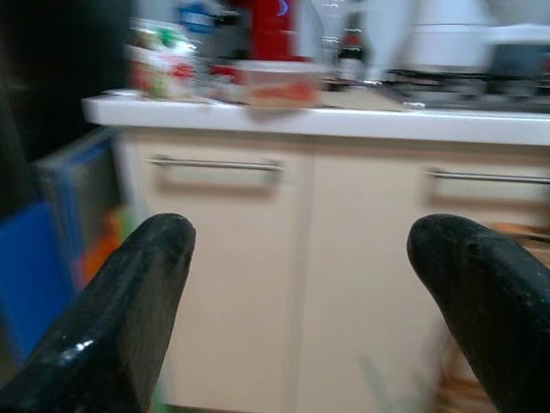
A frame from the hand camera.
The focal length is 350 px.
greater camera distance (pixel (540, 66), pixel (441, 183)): Pixel (540, 66).
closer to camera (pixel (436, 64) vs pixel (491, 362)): Pixel (491, 362).
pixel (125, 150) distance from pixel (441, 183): 49 centimeters.
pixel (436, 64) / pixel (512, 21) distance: 20 centimeters.
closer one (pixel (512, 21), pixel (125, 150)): Pixel (125, 150).
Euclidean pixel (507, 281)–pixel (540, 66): 100 centimeters.
